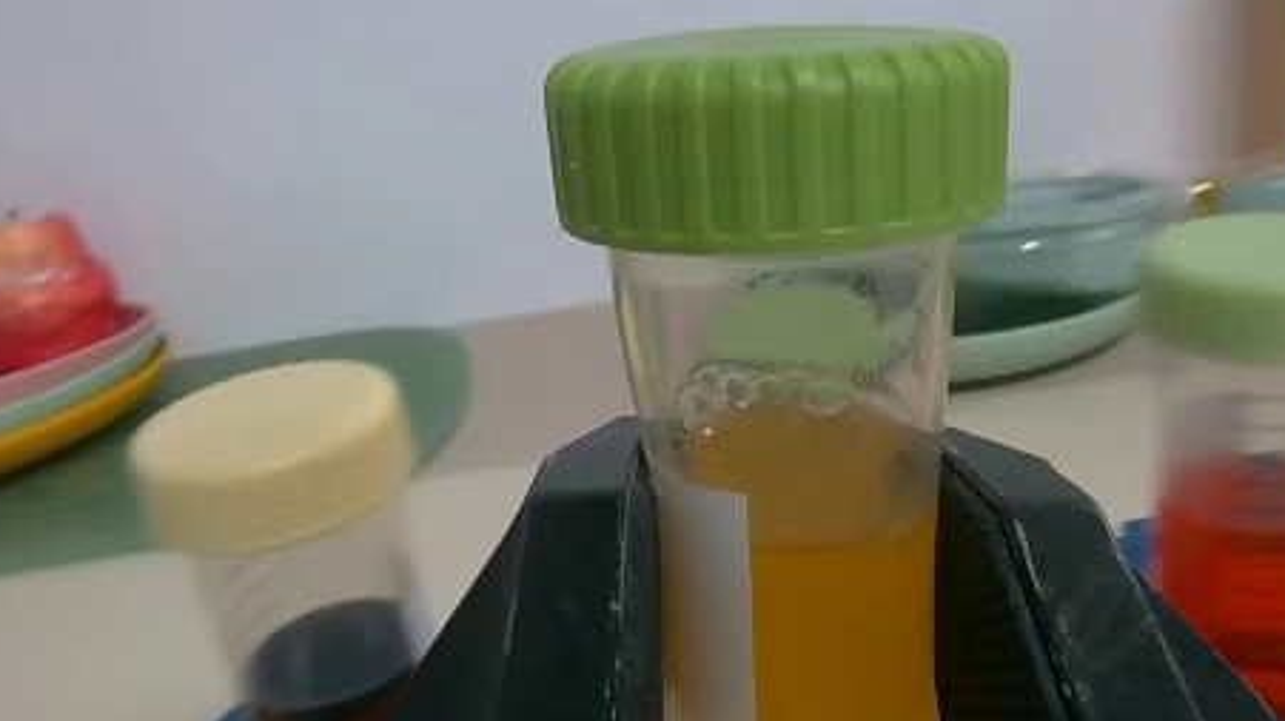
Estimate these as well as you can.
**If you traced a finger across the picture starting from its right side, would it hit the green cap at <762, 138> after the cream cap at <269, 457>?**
No.

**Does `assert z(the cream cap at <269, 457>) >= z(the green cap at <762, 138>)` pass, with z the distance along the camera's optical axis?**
Yes.

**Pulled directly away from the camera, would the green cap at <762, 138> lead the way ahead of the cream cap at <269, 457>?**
No.

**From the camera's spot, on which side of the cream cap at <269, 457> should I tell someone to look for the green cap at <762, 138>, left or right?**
Right.

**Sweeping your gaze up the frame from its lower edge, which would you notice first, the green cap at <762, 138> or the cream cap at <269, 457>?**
The cream cap.

